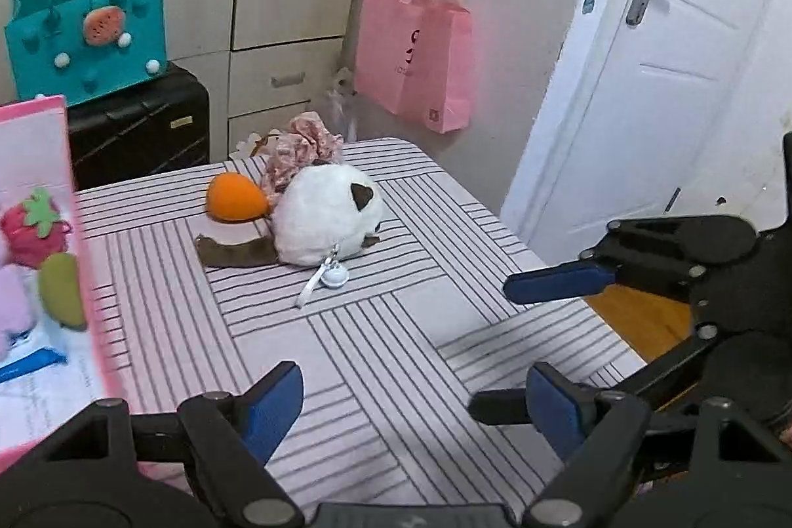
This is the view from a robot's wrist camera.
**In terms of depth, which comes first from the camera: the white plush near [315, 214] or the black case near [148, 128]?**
The white plush

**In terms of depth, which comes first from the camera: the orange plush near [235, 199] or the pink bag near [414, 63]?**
The orange plush

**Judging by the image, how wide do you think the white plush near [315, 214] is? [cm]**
8.3 centimeters

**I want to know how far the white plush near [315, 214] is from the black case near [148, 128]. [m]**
0.649 meters

